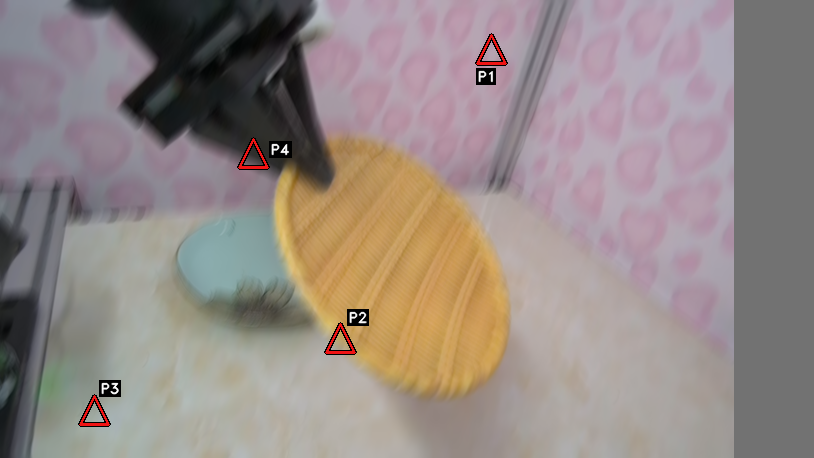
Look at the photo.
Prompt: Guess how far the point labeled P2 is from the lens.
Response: approx. 211 mm

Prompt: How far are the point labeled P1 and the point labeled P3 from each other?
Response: approx. 725 mm

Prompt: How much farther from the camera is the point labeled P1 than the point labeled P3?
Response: approx. 409 mm

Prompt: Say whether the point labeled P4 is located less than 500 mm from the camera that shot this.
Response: yes

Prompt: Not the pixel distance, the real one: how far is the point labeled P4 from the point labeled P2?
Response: approx. 109 mm

